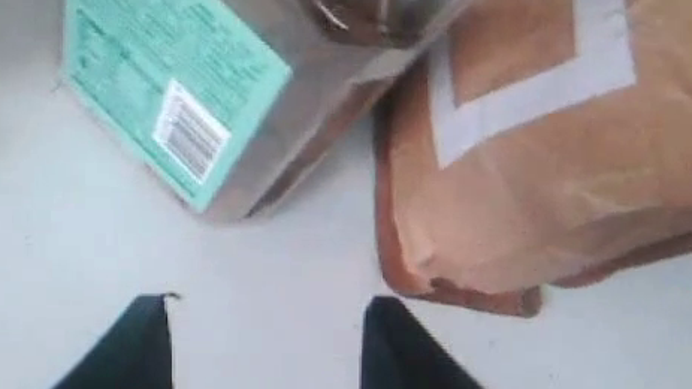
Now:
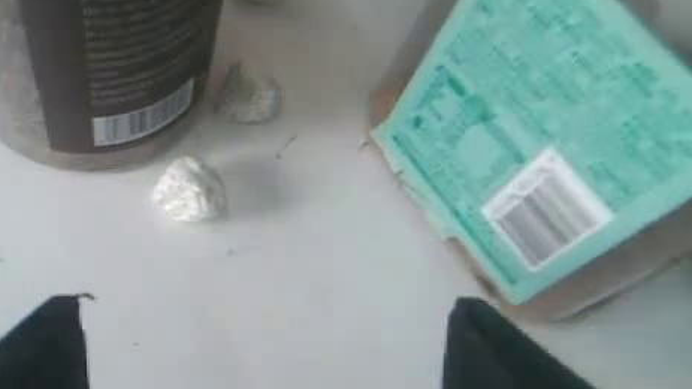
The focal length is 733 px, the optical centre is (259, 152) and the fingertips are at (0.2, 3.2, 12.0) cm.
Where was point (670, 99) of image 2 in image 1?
[226, 33]
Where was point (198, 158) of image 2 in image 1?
out of view
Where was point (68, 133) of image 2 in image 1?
out of view
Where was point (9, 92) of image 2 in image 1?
out of view
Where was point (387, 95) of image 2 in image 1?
[58, 37]
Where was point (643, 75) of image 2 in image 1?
[205, 14]
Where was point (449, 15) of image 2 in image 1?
out of view
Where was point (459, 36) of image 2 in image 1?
out of view
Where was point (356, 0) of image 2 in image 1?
out of view
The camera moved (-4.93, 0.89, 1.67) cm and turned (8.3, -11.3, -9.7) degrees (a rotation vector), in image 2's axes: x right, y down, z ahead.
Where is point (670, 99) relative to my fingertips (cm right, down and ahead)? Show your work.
Same point in image 1: (226, 33)
Lens distortion: small
With the camera's turn undone = (226, 33) rotated by (-8.3, 11.3, 9.7) degrees = (382, 148)
Shift in x = 382 - 670 = -288 px
Pixels from centre = 382 - 259 = 123 px
Depth = (focal length × move right - pixels from centre × move ahead) / shift = (733 × (-4.93) - 123 × 1.67) / (-288) = (-3613.69 - 205.41) / (-288) = -3819.1 / (-288) = 13.3 cm
Right of the camera ≈ 7.3 cm
Down from the camera ≈ -1.0 cm
From the fingertips = (right, down, depth) - fingertips = (7.3, -1.0, 13.3) - (0.2, 3.2, 12.0) = (7.1, -4.2, 1.3) cm
Is that point where the fingertips would close? no
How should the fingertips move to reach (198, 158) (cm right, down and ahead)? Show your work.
Same point in image 1: out of view, so can't triangulate
Estimated depth ≈ 22.0 cm
Right of the camera = (x - centre x) × depth / focal length = (198 - 259) × 22.0 / 733 = -1.8 cm
Down from the camera = (y - centre y) × depth / focal length = (158 - 152) × 22.0 / 733 = 0.2 cm
From the fingertips = (right, down, depth) - fingertips = (-1.8, 0.2, 22.0) - (0.2, 3.2, 12.0) = (-2.0, -3.0, 10.0) cm
Is that point where the fingertips would close? no
